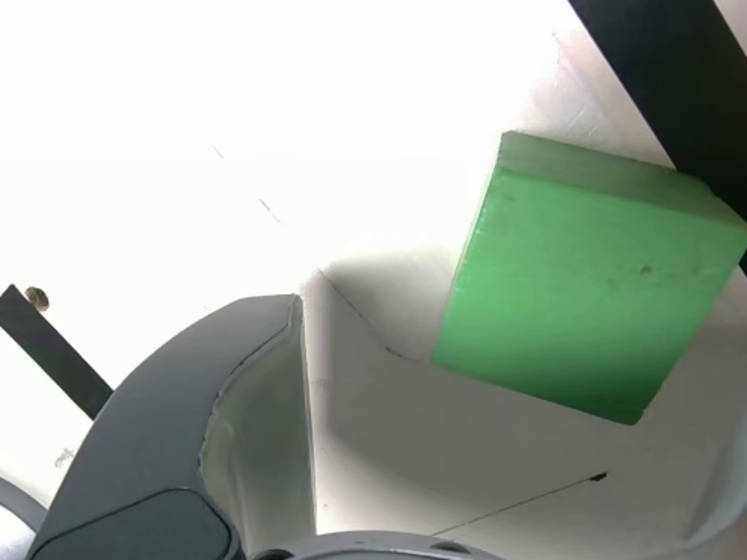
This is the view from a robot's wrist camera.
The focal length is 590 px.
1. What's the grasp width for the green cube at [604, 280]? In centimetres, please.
4.0cm
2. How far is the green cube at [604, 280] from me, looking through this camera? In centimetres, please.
9.9cm
